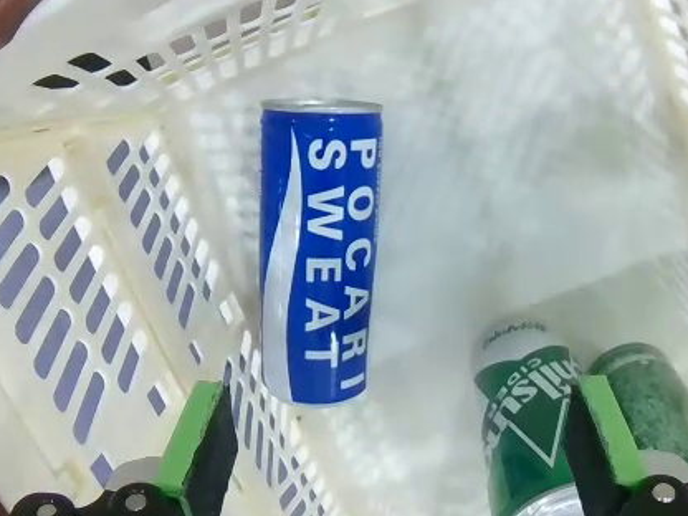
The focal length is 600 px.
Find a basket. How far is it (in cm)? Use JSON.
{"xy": [606, 20], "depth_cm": 24.7}
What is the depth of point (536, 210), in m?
0.274
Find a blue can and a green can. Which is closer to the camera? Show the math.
Blue can: at (321, 146), depth ≈ 23.0 cm
Green can: at (682, 430), depth ≈ 20.1 cm
Depths: 20.1 < 23.0
Closer: green can
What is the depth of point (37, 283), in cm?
15.9
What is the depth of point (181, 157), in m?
0.282
